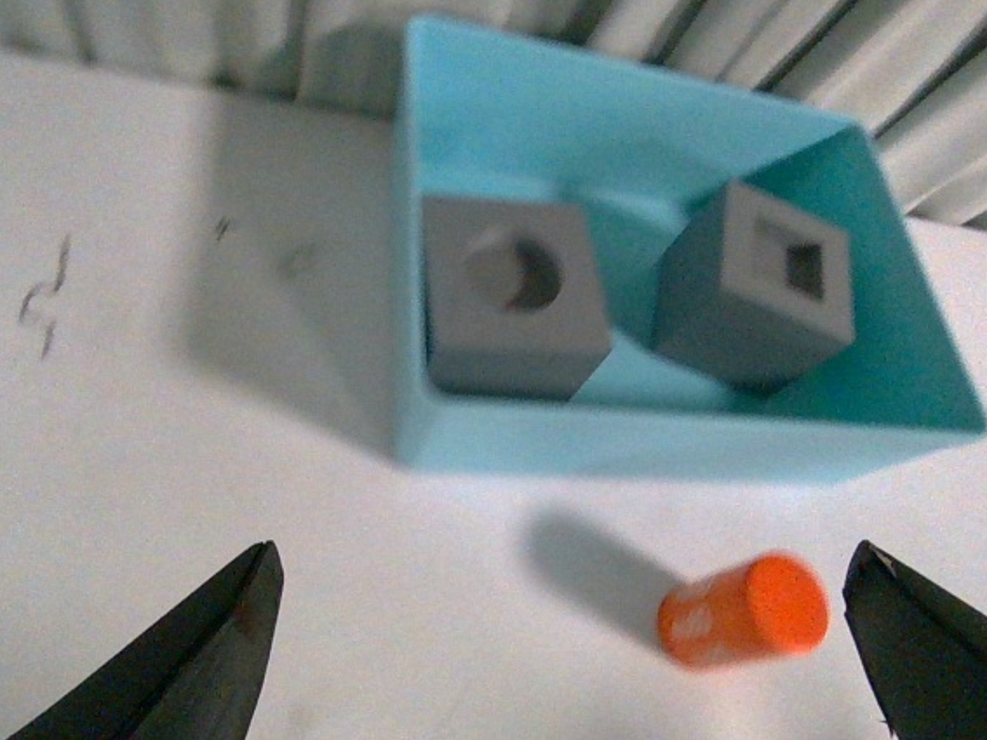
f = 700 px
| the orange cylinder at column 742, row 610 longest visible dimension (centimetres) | 8.9 |
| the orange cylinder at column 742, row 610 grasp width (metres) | 0.042 |
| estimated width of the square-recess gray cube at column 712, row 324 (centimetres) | 13.0 |
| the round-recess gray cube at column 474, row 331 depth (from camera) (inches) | 12.7 |
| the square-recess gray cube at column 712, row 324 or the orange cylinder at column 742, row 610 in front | orange cylinder |
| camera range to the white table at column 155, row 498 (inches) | 13.0 |
